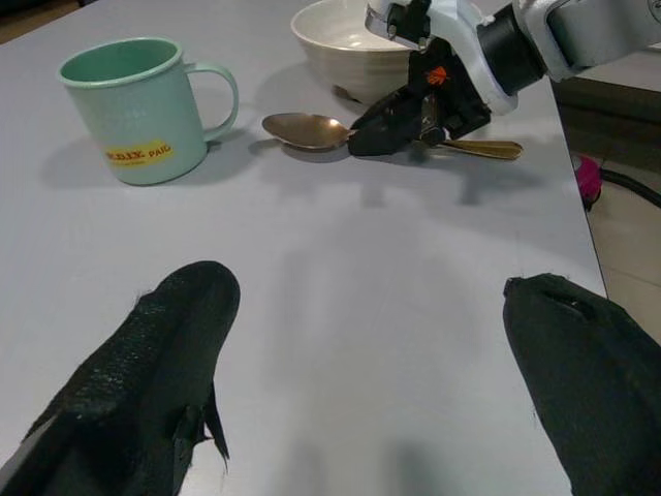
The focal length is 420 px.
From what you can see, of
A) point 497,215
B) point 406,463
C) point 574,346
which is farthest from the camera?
point 497,215

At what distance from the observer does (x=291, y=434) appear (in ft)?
0.597

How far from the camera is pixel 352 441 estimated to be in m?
0.178

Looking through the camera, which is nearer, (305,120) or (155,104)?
(155,104)

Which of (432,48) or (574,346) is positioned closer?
(574,346)

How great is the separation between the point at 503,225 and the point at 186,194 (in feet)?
0.712

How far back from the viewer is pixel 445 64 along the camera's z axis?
0.811 feet

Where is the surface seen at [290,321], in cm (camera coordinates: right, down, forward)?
(-2.2, 3.8, 22.3)

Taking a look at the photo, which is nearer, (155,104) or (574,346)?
(574,346)

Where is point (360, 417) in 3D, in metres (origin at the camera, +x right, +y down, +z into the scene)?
(0.012, 0.073, 0.185)

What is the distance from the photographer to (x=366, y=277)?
0.787ft

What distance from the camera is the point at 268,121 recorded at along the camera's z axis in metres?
0.335

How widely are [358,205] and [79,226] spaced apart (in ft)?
0.629

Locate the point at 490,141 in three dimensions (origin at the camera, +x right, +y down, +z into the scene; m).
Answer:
(0.122, -0.085, 0.327)

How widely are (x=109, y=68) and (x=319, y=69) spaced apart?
159 millimetres

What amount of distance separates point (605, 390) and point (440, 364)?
0.447ft

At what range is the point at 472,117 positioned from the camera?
25.8cm

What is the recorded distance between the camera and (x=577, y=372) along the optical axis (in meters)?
0.073

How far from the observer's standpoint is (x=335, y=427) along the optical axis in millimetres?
183

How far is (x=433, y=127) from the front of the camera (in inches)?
9.88

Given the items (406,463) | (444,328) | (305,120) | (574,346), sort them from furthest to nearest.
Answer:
(305,120) > (444,328) > (406,463) > (574,346)

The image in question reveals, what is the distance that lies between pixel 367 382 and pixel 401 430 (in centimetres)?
2.6

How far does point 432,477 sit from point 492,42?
216mm
